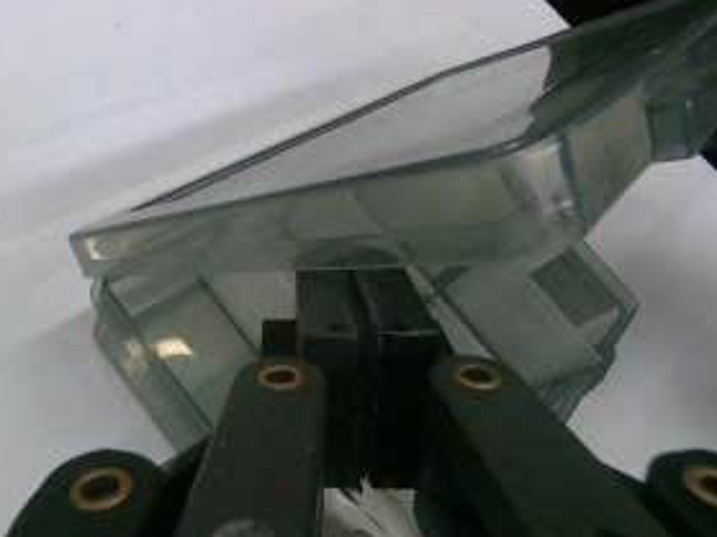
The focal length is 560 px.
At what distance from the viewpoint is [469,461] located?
64mm

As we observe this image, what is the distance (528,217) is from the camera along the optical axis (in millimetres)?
70

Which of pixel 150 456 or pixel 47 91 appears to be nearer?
pixel 150 456

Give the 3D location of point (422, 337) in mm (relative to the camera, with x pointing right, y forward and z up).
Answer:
(9, 81, -10)

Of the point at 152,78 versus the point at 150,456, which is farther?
the point at 152,78

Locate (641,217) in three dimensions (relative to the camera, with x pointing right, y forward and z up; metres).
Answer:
(0.183, 0.392, 0.033)

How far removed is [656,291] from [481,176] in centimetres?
33.0

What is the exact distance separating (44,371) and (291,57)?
0.683ft

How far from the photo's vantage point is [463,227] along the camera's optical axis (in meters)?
0.075

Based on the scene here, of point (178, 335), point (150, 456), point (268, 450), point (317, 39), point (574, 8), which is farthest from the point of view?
point (574, 8)

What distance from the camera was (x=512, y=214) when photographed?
71 mm

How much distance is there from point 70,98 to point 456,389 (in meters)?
0.213

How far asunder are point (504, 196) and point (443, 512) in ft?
0.138

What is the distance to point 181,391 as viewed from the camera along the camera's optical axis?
0.145 metres

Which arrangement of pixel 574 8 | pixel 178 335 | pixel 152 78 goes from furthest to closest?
pixel 574 8 > pixel 152 78 > pixel 178 335

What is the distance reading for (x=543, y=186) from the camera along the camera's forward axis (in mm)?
69

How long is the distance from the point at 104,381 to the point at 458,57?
0.309 meters

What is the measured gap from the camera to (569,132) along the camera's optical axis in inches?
2.75

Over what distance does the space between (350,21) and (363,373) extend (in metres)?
0.308

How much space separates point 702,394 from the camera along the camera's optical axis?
33.1 cm

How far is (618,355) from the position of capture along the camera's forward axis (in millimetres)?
311

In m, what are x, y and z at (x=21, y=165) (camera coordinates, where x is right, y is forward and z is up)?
(-0.125, 0.194, 0.039)
